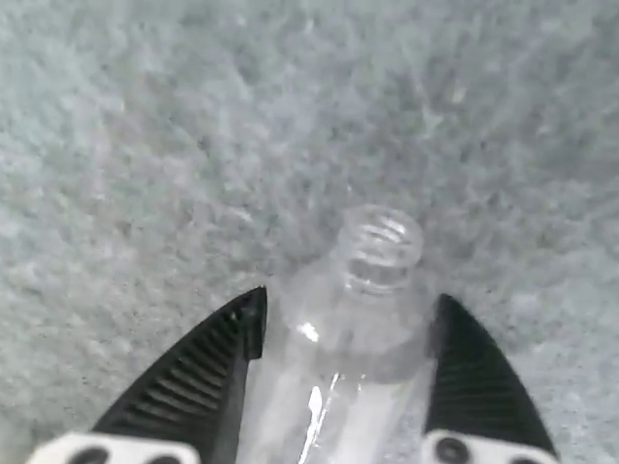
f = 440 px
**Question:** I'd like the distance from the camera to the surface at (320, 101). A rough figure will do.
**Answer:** 11 centimeters, roughly.

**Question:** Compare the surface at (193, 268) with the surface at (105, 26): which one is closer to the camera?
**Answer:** Closer: the surface at (105, 26)

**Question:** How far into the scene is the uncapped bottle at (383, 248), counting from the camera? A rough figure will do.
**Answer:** 12 centimeters, roughly.

